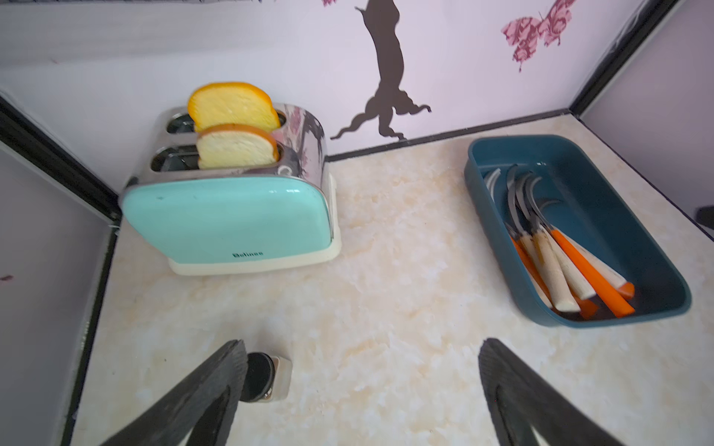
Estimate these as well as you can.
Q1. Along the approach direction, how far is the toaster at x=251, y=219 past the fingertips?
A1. roughly 20.6 centimeters

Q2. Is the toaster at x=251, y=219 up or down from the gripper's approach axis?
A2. down

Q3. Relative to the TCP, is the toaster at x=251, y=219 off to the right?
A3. no

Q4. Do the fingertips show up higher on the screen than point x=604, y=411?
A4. yes

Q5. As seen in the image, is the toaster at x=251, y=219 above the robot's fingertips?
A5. yes

